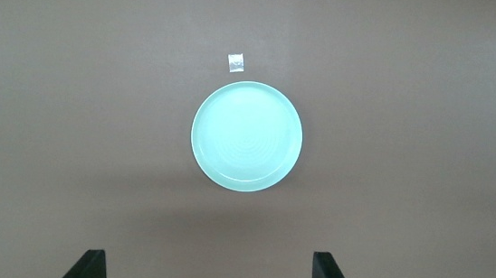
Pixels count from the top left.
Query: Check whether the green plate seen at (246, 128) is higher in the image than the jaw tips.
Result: Yes
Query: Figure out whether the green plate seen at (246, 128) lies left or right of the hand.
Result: Right
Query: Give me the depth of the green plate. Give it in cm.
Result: 59.6 cm
